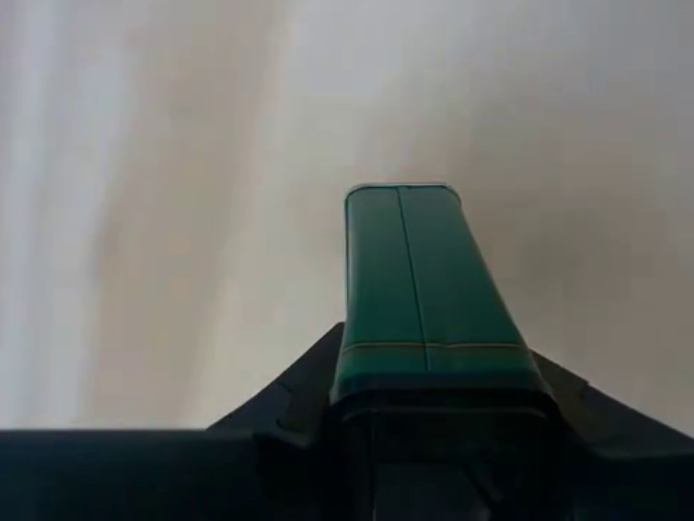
> Compared with point (297, 280), is the dark green tin at (422, 295) closer to the camera?
a) No b) Yes
b) Yes
> I want to know how far point (340, 38) is from the camera.
a) 7.3 centimetres b) 15.1 centimetres c) 31.3 centimetres
b) 15.1 centimetres
> Does point (401, 119) lie farther from the camera than point (568, 475)?
a) No b) Yes
b) Yes
